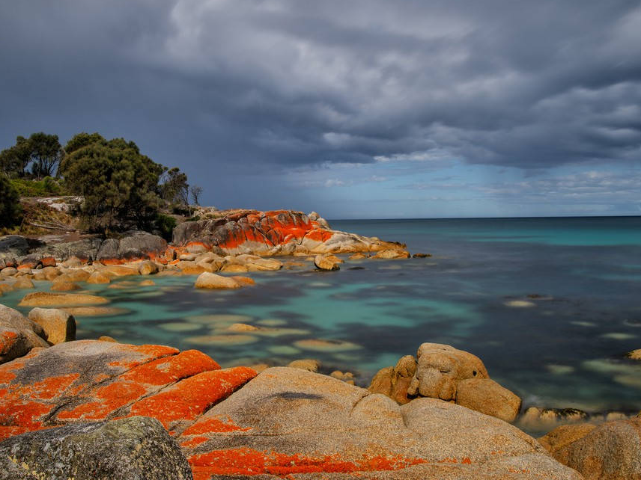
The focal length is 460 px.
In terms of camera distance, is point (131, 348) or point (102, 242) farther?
point (102, 242)

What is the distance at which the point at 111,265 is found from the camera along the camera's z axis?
4202cm

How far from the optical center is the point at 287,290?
33.7m

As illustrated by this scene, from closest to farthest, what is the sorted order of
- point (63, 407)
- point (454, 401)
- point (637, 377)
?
point (63, 407), point (454, 401), point (637, 377)

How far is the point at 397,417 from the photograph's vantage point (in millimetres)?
7489

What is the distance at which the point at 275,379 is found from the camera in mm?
8608

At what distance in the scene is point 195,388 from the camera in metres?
7.74

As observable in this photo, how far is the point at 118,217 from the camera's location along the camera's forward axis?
54.6 metres

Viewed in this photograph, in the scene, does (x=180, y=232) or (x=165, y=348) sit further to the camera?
(x=180, y=232)

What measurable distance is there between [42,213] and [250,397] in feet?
187

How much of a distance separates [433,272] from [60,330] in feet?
122

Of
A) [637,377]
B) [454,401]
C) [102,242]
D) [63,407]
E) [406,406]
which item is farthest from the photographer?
[102,242]

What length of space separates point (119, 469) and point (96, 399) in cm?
450

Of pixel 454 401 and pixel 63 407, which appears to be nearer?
pixel 63 407

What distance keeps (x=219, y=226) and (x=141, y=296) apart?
27.9m

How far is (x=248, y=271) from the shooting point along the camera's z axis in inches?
1758

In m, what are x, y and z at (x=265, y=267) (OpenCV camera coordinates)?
(-5.49, 2.72, 45.19)

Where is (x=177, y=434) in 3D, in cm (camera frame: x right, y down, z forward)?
(-196, 267, 623)

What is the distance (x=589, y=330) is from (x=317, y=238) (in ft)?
144

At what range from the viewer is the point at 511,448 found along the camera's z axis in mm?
6653

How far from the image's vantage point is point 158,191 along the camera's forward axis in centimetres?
7840

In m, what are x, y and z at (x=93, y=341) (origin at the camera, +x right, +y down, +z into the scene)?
(-4.75, 2.12, 9.43)

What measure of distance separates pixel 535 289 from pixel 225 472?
116ft
